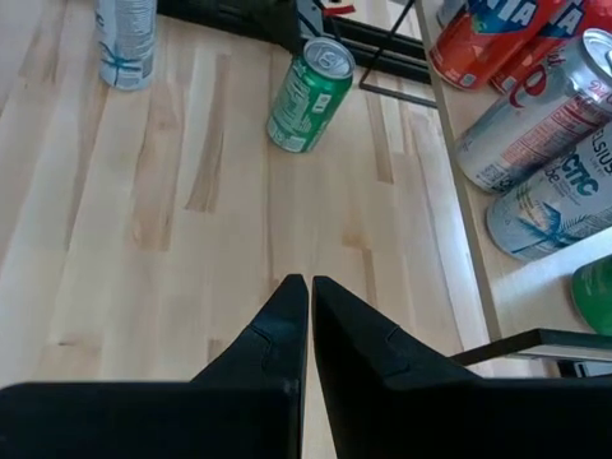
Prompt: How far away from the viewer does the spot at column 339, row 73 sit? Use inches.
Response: ~15.8 in.

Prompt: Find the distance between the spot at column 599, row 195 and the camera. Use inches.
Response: ~10.3 in.

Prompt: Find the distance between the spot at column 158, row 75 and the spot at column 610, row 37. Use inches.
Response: ~16.6 in.

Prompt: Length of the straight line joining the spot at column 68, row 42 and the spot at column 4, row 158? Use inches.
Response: ~6.6 in.

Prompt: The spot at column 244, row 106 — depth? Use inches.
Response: ~19.7 in.

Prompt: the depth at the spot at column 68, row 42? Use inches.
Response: ~17.6 in.

